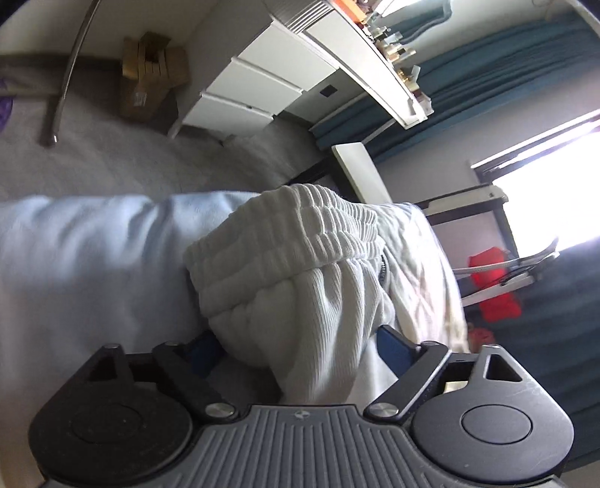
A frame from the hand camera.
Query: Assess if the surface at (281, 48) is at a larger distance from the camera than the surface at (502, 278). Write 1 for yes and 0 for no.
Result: 0
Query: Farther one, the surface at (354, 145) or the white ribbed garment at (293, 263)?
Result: surface at (354, 145)
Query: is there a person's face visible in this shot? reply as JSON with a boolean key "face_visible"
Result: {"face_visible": false}
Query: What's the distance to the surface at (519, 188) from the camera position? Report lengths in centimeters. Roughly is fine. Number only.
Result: 148
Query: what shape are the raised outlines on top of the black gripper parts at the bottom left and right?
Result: They're circular.
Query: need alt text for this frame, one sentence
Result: A black gripper in front of a bunched-up pale ribbed garment on a bed, with white drawers, dark curtains and a bright window behind.
